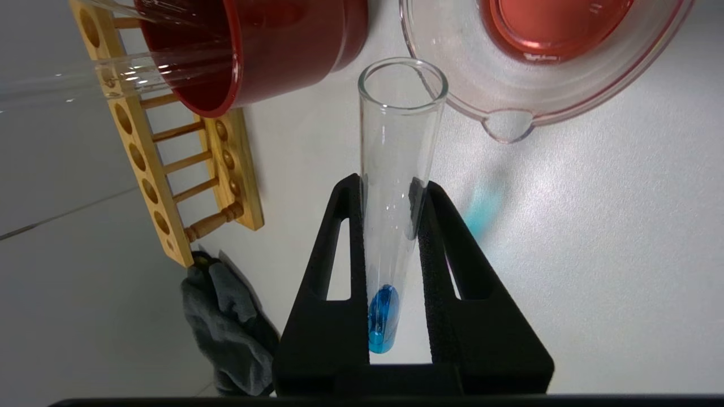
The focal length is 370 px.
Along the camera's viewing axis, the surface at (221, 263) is 481 mm out.
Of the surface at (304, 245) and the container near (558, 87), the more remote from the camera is the surface at (304, 245).
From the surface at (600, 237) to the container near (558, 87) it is 72 mm.
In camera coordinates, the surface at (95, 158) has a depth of 435 mm.
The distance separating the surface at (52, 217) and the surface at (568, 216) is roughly 520 mm.
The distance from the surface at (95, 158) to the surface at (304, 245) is 296 mm.
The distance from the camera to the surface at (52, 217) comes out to 421 mm.
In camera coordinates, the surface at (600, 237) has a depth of 168 mm.
